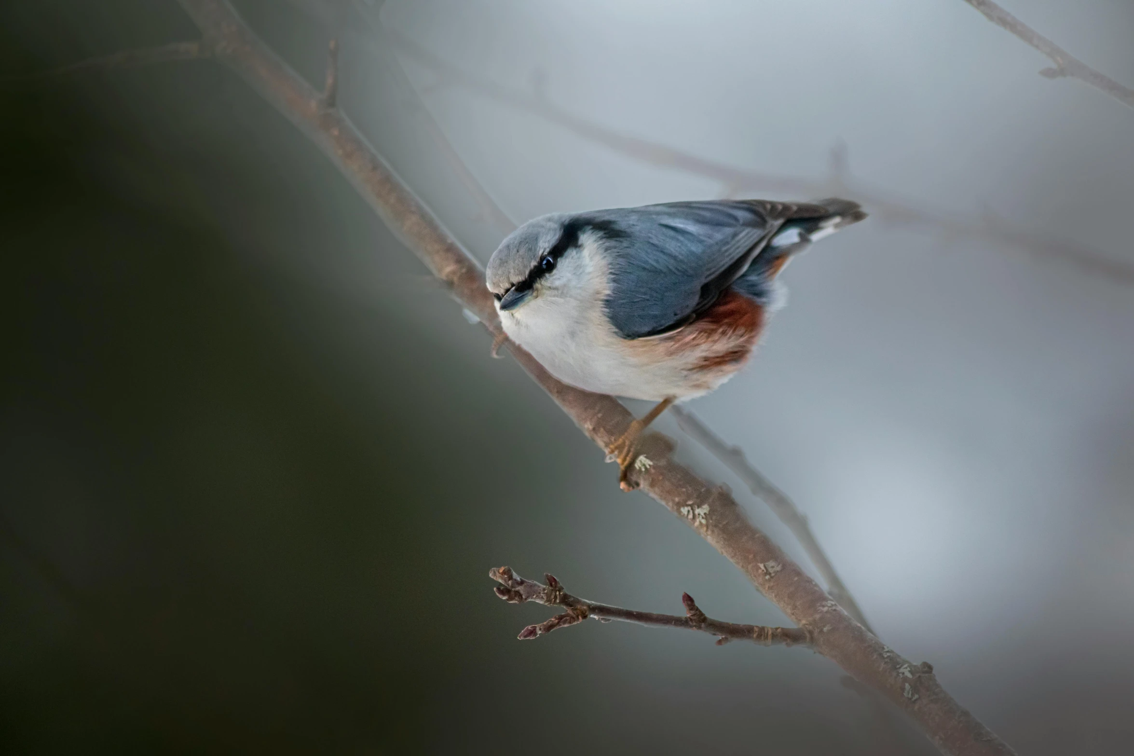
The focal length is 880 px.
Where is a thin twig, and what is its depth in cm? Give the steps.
Pixel: (648, 619)
Edges: (496, 592), (809, 641)
Size in the image = √((809 - 496)² + (641 - 592)²) = 317 px
Actual size ≈ 8.0 cm
Distance = focal length · actual size / size in the image = 880 · 8.0 / 317 = 22.2 cm
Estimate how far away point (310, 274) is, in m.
0.347
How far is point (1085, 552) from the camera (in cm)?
32.7
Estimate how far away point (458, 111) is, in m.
0.408
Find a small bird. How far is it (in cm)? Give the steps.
Pixel: (652, 294)
Edges: (506, 331), (863, 215)
Size in the image = √((863 - 506)² + (331 - 215)²) = 375 px
Actual size ≈ 12.3 cm
Distance = focal length · actual size / size in the image = 880 · 12.3 / 375 = 28.9 cm
